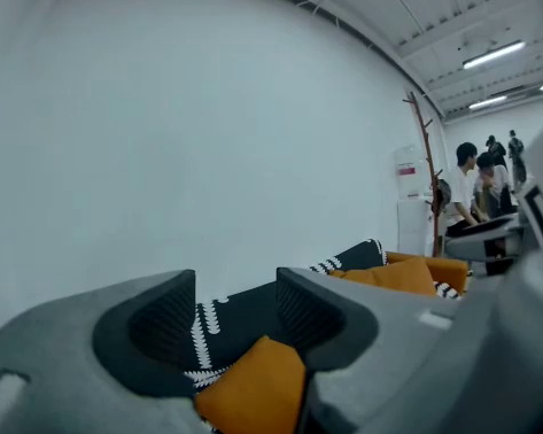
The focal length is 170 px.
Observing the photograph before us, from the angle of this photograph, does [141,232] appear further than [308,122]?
No

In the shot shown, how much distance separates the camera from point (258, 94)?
733 mm

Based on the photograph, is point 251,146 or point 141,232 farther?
point 251,146

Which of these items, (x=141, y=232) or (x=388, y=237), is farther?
(x=388, y=237)

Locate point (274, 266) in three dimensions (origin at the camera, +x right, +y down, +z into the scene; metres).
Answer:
(0.019, 0.238, 0.834)

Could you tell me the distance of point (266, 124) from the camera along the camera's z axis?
764mm

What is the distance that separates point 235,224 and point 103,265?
0.545 metres

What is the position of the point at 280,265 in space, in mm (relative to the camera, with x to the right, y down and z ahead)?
(47, 236, 852)

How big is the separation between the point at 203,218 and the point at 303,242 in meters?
0.522

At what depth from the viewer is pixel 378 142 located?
1.334 meters

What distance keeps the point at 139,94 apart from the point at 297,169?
813mm

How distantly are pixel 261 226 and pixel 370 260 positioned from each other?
2.711ft

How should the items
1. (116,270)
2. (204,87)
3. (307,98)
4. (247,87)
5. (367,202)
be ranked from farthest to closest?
(367,202) → (307,98) → (247,87) → (204,87) → (116,270)

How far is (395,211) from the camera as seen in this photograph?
1.518 meters

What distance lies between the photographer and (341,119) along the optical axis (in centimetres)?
106.3

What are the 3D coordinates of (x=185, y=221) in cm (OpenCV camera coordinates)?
(-32.3, 2.3, 60.9)

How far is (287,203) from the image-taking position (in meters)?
0.850

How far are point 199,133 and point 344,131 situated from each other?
965 millimetres

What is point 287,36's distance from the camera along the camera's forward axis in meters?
0.819

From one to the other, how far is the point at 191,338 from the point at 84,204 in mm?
636

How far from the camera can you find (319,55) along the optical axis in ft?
3.195

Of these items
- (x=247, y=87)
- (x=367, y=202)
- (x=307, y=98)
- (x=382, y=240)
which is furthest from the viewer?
(x=382, y=240)

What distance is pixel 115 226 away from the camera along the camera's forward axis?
18.59 inches
